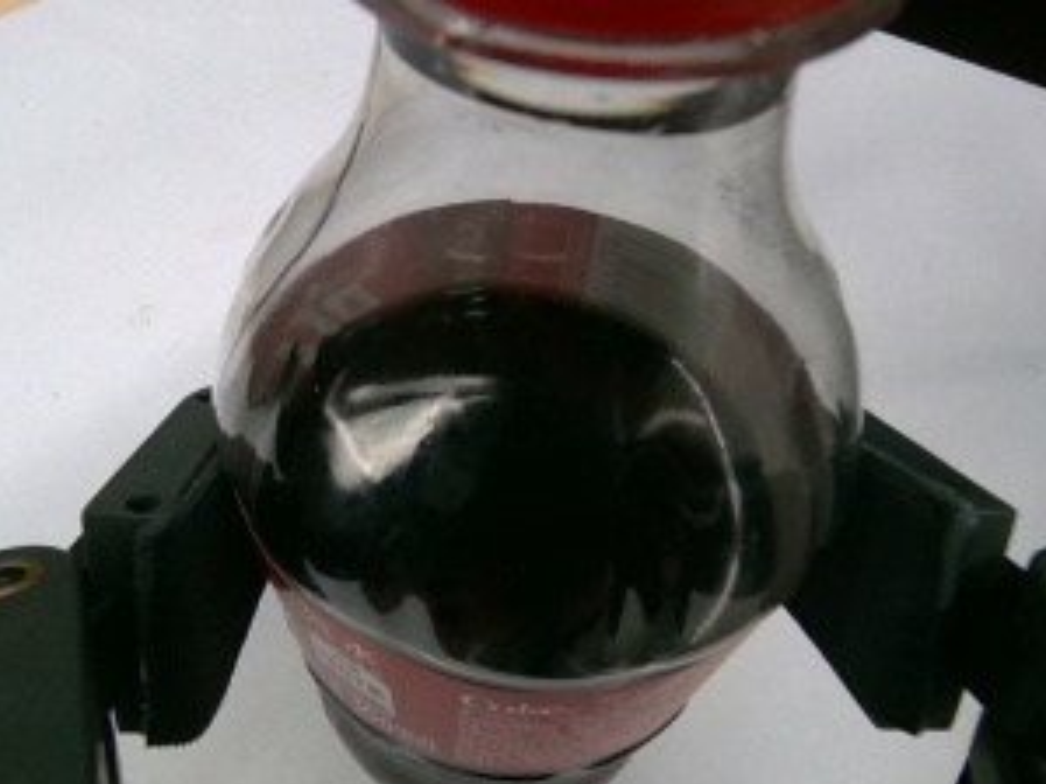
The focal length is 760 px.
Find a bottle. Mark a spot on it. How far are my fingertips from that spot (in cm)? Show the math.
Where the fingertips would meet: at (519, 470), depth ≈ 11.4 cm
Bottle: at (540, 411), depth ≈ 6.8 cm
Ahead = object depth − fingertip depth = 6.8 − 11.4 = -4.6 cm
Right of the fingertips ≈ -0.2 cm
Down from the fingertips ≈ -0.8 cm
Total distance = √(ahead² + right² + down²) = √((-4.6)² + (-0.2)² + (-0.8)²) = 4.7 cm
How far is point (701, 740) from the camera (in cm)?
19.3
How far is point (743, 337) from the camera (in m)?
0.070
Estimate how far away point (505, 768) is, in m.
0.091
